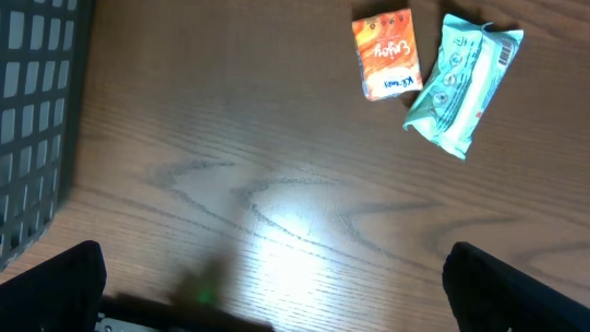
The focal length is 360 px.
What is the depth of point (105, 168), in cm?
39.9
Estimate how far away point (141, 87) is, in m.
0.378
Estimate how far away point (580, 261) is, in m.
0.370
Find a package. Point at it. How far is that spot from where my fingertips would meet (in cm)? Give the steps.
Where the fingertips would meet: pixel (269, 261), depth ≈ 9.5 cm
Package: pixel (478, 52), depth ≈ 32.0 cm
Ahead = object depth - fingertip depth = 32.0 - 9.5 = 22.5 cm
Right of the fingertips ≈ 18.7 cm
Down from the fingertips ≈ -10.9 cm
Straight-line distance = √(ahead² + right² + down²) = √(22.5² + 18.7² + (-10.9)²) = 31.2 cm
